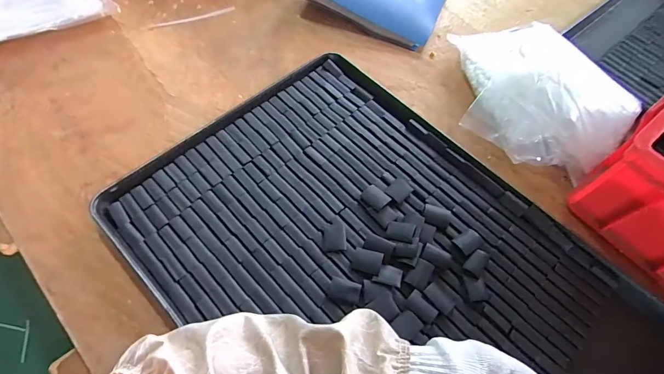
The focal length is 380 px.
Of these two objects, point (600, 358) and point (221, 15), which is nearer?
point (600, 358)

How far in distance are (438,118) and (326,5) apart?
0.879ft

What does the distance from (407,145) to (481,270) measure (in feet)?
0.611

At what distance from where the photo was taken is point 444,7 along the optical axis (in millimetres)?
707

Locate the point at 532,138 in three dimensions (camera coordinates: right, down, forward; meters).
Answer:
(0.278, -0.067, 0.525)

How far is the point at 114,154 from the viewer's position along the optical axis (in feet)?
1.596

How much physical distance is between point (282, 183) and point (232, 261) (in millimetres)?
112

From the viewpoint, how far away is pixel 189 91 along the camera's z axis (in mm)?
546

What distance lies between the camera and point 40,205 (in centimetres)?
44.3

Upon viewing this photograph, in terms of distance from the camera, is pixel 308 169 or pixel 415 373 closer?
pixel 415 373

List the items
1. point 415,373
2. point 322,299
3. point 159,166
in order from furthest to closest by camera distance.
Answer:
point 159,166
point 322,299
point 415,373

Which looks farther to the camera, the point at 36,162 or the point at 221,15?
the point at 221,15

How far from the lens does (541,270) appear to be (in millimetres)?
439

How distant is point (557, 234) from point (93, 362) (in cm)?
52.6

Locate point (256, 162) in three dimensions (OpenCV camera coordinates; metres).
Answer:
(-0.096, -0.032, 0.479)

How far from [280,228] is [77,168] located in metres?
0.269

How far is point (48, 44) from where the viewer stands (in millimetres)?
565

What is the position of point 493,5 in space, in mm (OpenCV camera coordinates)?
(311, -348, 727)

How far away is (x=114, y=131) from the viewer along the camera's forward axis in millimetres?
503

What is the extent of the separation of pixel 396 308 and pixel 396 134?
0.236 metres

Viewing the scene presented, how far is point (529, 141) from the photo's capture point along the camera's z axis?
52.5 centimetres

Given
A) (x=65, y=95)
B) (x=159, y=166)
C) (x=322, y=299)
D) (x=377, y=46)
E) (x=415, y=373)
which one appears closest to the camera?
(x=415, y=373)

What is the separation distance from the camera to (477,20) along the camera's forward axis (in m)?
0.690
